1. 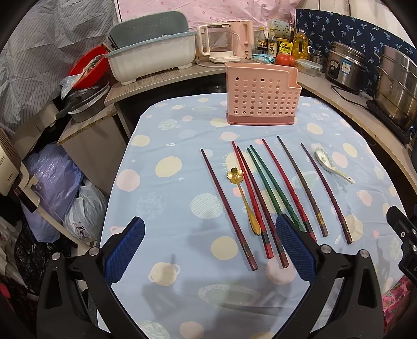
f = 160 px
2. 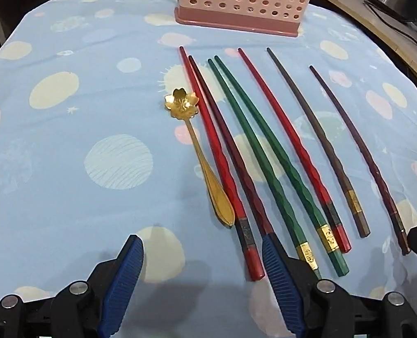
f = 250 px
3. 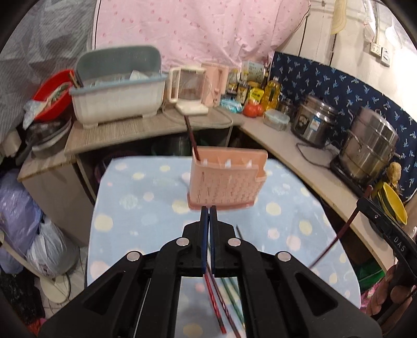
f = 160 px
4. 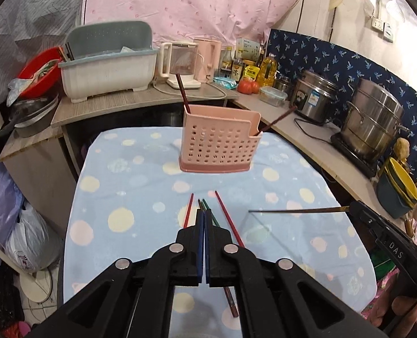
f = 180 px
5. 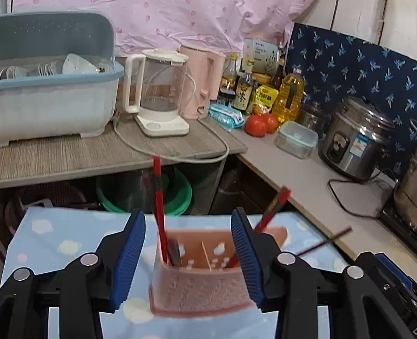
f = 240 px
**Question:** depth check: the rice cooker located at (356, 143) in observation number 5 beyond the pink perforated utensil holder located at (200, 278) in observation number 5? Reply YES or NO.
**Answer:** YES

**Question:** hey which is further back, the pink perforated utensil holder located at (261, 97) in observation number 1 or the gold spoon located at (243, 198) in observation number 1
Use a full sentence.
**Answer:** Between the gold spoon located at (243, 198) in observation number 1 and the pink perforated utensil holder located at (261, 97) in observation number 1, the one that lies farther from the camera is the pink perforated utensil holder.

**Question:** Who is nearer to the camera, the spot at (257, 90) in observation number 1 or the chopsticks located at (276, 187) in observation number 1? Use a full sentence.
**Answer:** From the camera's viewpoint, the closer of the spot at (257, 90) in observation number 1 and the chopsticks located at (276, 187) in observation number 1 is the chopsticks located at (276, 187) in observation number 1.

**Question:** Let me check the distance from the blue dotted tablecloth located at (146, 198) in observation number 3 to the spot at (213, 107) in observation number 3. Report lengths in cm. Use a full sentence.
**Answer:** Going straight from the blue dotted tablecloth located at (146, 198) in observation number 3 to the spot at (213, 107) in observation number 3 covers 64.3 centimetres.

